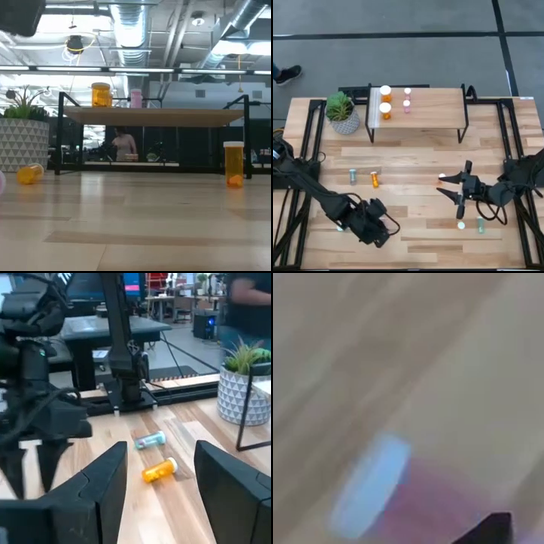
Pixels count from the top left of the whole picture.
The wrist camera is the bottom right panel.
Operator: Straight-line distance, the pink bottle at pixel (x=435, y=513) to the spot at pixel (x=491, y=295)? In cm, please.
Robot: 7 cm
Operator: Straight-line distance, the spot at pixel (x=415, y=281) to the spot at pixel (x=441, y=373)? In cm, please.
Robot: 3 cm
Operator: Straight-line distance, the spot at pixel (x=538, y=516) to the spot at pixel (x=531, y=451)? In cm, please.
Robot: 2 cm
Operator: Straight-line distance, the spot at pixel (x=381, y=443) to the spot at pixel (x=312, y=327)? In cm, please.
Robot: 4 cm
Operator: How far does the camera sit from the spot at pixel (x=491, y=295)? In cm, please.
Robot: 17 cm
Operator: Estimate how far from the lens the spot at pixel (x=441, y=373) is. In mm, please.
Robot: 168 mm
